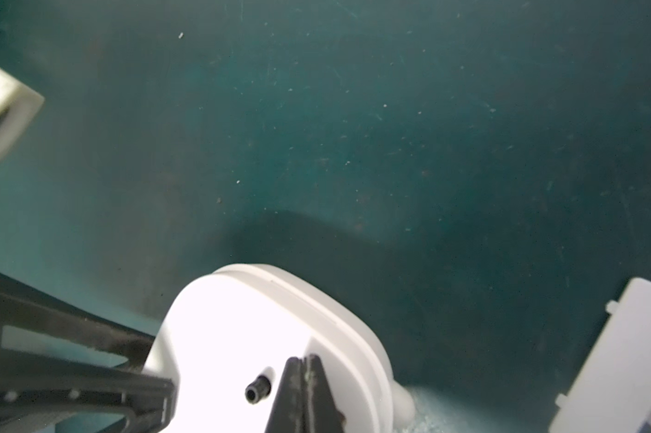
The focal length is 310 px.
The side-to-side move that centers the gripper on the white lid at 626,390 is 0.11 m to the right.
